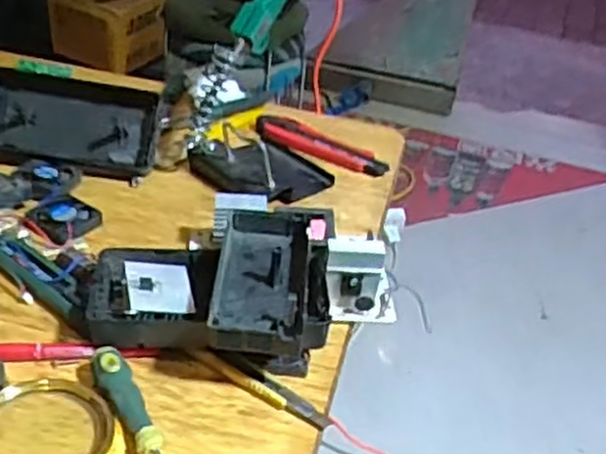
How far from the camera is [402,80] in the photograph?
1.989m

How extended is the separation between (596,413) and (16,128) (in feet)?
3.315

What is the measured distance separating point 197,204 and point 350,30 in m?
1.443

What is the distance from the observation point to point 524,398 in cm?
126.8

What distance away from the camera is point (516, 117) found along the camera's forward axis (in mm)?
2132

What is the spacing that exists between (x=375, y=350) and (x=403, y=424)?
13.7 centimetres

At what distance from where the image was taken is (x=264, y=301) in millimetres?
533

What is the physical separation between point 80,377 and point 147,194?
0.757ft

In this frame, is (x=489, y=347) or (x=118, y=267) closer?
(x=118, y=267)

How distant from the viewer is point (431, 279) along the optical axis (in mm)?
1503

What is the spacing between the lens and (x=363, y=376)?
4.441 feet

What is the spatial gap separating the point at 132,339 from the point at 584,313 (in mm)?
1115

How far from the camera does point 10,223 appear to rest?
635 mm

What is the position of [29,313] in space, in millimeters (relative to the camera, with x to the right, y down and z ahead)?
(-205, 65, 566)

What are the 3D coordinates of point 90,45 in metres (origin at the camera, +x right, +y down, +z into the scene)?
(-0.455, -0.389, 1.618)

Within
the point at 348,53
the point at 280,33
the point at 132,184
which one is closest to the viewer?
the point at 132,184

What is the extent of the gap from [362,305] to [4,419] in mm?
268

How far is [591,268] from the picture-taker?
1547 millimetres

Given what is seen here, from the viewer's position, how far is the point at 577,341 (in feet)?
4.520

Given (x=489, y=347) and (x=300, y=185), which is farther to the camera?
(x=489, y=347)

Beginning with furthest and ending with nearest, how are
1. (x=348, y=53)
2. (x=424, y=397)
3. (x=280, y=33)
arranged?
(x=348, y=53) → (x=280, y=33) → (x=424, y=397)

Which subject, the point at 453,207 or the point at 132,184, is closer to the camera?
the point at 132,184

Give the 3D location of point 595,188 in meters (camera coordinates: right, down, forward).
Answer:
(0.644, -0.085, 1.720)
